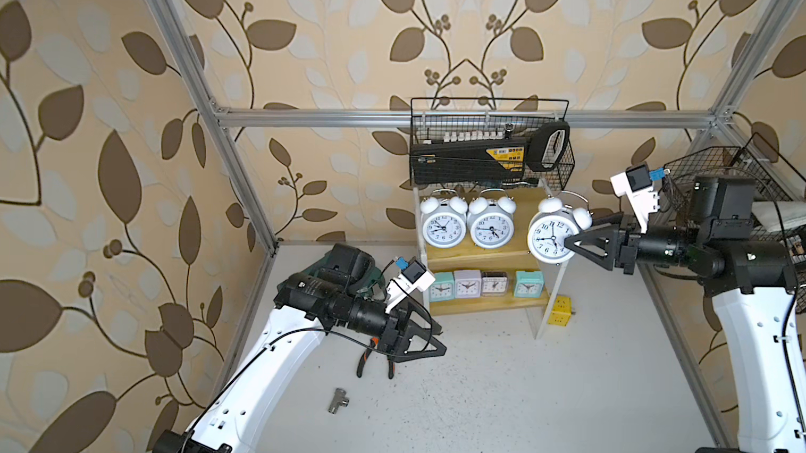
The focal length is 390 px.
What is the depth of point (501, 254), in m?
0.75
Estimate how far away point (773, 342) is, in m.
0.42
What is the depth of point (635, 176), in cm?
53.0
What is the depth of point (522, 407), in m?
0.90
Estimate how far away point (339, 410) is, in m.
0.90
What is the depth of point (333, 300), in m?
0.52
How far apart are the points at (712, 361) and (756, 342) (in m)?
0.66
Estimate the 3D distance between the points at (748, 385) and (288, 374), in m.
0.50
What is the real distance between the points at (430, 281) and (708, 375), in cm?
84.1
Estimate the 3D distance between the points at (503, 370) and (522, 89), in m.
0.66
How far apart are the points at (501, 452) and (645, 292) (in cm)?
63.6
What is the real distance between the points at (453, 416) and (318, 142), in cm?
75.2
